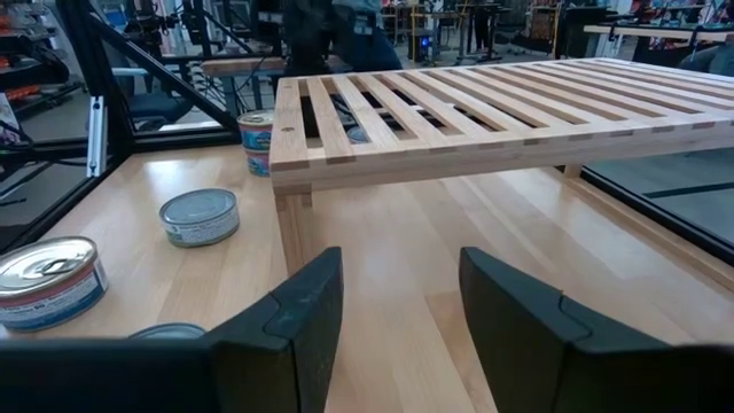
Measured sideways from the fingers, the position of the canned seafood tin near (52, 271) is 11 inches to the left.
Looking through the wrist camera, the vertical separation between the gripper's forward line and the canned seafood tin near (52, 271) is 4 inches down.
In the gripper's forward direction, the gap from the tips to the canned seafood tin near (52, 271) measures 7 inches.
